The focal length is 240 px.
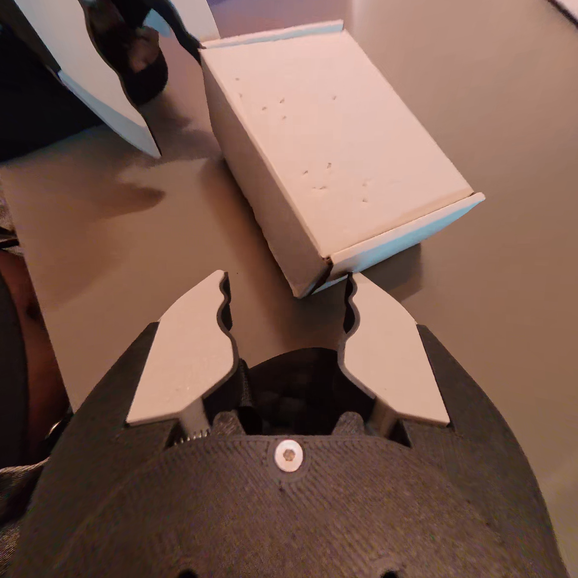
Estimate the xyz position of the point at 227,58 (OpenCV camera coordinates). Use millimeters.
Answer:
(-36, -135, 142)

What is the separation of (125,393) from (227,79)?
164 millimetres

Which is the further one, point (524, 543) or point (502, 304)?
point (502, 304)

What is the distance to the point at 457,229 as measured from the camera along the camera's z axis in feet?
0.626

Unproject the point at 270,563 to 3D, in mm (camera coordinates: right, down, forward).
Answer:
(-3, 42, 37)

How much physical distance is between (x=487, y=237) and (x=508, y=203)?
39 millimetres

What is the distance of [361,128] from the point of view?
0.448ft

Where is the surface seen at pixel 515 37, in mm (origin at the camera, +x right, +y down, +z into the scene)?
(233, -259, 249)

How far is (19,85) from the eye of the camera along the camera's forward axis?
179mm

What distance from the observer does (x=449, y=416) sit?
61mm

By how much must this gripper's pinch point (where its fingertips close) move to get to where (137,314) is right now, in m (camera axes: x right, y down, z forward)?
(-0.102, 0.025, 0.018)

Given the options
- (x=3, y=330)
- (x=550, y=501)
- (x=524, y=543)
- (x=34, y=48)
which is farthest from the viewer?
(x=3, y=330)

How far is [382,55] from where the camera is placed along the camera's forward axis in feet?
0.770

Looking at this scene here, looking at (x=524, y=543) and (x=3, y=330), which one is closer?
(x=524, y=543)

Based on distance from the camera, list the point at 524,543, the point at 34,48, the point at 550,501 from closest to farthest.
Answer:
the point at 524,543
the point at 34,48
the point at 550,501

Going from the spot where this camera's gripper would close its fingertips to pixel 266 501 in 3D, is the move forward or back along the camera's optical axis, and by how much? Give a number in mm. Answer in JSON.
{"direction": "back", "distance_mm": 101}

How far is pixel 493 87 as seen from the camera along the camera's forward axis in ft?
0.756

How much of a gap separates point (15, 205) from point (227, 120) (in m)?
0.171

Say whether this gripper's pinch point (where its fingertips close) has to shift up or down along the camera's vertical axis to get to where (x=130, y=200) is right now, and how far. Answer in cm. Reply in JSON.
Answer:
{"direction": "up", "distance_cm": 5.9}

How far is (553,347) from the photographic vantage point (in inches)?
6.69

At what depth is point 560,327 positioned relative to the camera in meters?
0.174

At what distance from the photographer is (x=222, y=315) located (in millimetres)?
95

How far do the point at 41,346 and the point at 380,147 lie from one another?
0.896 feet

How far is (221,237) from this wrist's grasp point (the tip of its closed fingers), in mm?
68

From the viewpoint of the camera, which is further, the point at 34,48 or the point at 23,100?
the point at 23,100

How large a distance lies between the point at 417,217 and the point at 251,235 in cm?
11.0

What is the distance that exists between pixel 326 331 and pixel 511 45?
0.351m
